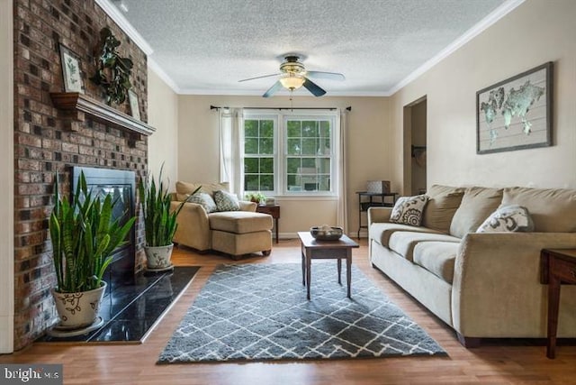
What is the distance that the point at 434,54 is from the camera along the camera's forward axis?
4.13 meters

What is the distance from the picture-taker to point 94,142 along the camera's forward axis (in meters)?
2.75

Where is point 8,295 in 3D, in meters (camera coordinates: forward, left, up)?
(1.89, 1.51, -0.56)

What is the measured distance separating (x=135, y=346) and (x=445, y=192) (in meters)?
3.07

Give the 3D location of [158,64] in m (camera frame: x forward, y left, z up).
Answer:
(4.46, 1.65, 1.64)

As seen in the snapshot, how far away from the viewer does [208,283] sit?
3221 millimetres

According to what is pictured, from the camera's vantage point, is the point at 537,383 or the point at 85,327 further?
the point at 85,327

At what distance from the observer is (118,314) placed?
8.06 feet

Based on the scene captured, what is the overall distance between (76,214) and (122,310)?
0.78 meters

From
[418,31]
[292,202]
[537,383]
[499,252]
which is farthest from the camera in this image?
[292,202]

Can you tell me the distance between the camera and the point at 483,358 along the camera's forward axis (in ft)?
6.15

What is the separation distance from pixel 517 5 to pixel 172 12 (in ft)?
9.47

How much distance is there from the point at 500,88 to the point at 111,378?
3.52m

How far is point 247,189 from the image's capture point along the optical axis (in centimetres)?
586

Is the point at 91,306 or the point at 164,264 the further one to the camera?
the point at 164,264

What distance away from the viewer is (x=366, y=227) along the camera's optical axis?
5.86 m

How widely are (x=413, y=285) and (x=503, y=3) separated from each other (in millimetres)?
2441

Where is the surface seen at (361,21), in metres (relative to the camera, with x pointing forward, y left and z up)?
(3.24, -0.68, 1.59)

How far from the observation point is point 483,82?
10.9 ft

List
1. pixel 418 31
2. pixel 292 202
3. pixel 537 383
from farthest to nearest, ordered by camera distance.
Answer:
pixel 292 202 → pixel 418 31 → pixel 537 383

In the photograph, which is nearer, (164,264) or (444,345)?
(444,345)

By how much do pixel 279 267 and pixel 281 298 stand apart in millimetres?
1052

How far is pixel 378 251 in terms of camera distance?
3.62 meters
